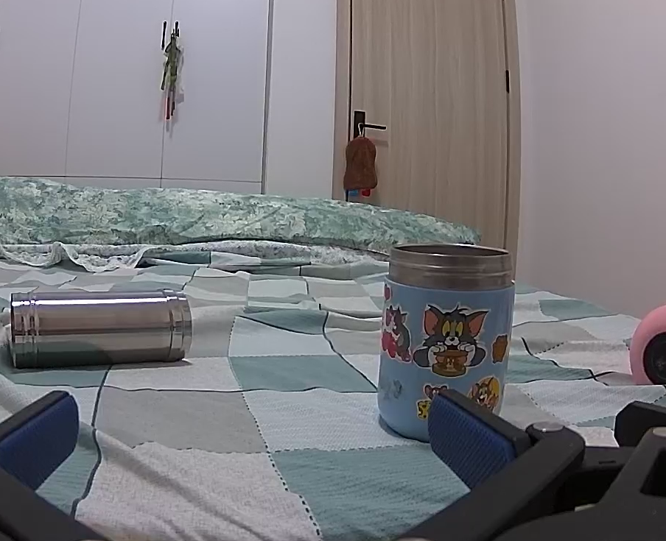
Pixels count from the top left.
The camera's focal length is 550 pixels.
Please give distance of the spot at x=457, y=21 from the spot at x=310, y=124. Use feet. A rough figure will do. Just the number.
3

Give the pixel coordinates of a steel cup.
x=99, y=328

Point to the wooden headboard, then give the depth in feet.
No wooden headboard in view

The spot at x=155, y=324 and the folded green quilt at x=138, y=210: how much farther off is the second one, in feet? A rough figure will do. Just the number.
2

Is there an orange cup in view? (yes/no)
No

Distance, the spot at x=132, y=169 to the spot at x=433, y=160, in feet? A rough figure will do. Just the number.
4

